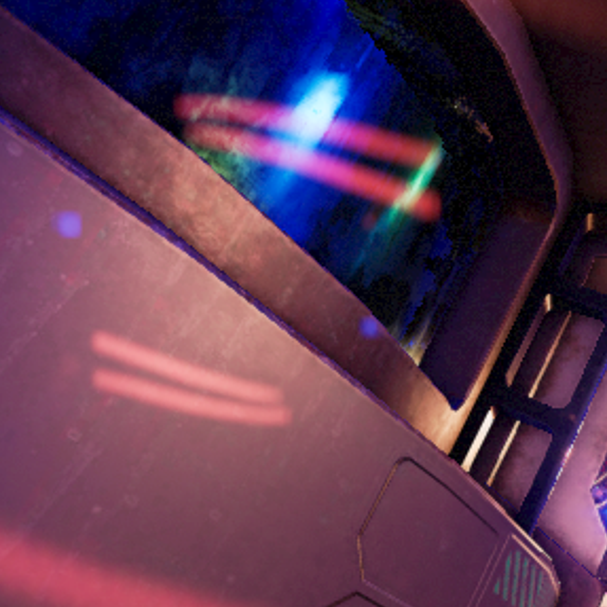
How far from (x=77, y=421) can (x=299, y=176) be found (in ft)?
4.19

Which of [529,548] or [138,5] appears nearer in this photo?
[138,5]

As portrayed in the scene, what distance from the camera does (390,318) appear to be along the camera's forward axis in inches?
101

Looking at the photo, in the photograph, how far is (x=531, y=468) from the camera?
11.4 ft

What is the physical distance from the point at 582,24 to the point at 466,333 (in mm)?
1243

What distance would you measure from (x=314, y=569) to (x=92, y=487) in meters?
0.53

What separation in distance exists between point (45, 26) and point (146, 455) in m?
1.25

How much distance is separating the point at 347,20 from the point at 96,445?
5.50ft

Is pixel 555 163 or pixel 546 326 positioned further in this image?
pixel 546 326

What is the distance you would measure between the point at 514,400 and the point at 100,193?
7.36ft

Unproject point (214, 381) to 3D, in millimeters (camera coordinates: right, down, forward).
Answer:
(-166, 141, 1221)

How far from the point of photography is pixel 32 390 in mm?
1052

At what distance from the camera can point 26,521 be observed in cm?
104

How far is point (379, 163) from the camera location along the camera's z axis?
2361 millimetres

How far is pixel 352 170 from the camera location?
7.51ft

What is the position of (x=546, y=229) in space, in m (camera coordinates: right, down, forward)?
(1.04, -0.33, 3.05)

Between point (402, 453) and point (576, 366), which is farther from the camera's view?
point (576, 366)

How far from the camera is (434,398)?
2.55 meters

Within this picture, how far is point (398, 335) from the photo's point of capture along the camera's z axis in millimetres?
2673

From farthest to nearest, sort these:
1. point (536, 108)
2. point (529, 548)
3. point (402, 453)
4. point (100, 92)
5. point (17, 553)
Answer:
point (536, 108)
point (529, 548)
point (100, 92)
point (402, 453)
point (17, 553)

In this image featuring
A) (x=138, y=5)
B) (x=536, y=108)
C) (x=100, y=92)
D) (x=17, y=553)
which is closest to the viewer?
(x=17, y=553)

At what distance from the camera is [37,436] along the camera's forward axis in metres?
1.05

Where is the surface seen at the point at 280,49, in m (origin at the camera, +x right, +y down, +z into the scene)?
(-0.08, -0.79, 2.07)
